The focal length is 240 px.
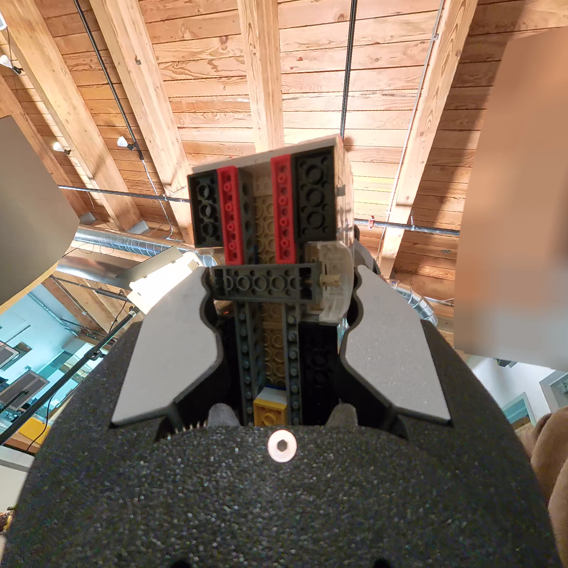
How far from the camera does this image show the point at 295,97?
2073 mm

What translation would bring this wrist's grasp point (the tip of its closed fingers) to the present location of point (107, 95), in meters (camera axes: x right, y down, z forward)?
(-1.994, -2.122, 2.545)

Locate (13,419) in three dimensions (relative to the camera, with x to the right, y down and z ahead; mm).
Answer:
(-2524, 1264, 2226)

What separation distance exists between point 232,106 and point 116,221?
2442 millimetres

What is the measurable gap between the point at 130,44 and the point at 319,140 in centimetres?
307.9

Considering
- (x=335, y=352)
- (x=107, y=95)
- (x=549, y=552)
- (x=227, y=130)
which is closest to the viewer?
(x=549, y=552)

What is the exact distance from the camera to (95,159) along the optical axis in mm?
3069

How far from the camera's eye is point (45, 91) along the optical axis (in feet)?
8.194

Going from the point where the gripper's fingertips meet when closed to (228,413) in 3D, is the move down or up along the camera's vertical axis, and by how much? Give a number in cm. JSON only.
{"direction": "down", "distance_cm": 4.2}

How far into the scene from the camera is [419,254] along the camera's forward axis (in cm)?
258.7

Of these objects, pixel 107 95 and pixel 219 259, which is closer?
pixel 219 259

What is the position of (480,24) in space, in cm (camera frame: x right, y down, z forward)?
(122.8, -161.8, 148.8)

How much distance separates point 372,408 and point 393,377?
11 mm

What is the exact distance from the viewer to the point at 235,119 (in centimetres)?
236.8

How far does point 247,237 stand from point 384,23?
2.423 m

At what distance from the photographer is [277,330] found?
115 millimetres

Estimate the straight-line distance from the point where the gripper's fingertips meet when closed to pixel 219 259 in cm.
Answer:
4.0

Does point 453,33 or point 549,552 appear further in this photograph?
point 453,33

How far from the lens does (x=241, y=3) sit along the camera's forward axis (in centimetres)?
153.7

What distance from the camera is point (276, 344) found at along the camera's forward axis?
0.378 feet

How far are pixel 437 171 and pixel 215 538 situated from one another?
2.598 metres

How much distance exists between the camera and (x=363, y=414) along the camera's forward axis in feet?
0.226

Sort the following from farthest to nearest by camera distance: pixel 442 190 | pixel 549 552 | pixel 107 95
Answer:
pixel 107 95
pixel 442 190
pixel 549 552

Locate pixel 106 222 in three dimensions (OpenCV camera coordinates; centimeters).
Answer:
(-300.3, -103.6, 402.1)

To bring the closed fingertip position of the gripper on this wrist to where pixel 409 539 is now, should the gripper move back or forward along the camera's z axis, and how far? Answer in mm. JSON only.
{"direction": "back", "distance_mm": 105}

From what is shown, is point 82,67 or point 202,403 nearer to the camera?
point 202,403

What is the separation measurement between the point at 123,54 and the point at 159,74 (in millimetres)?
382
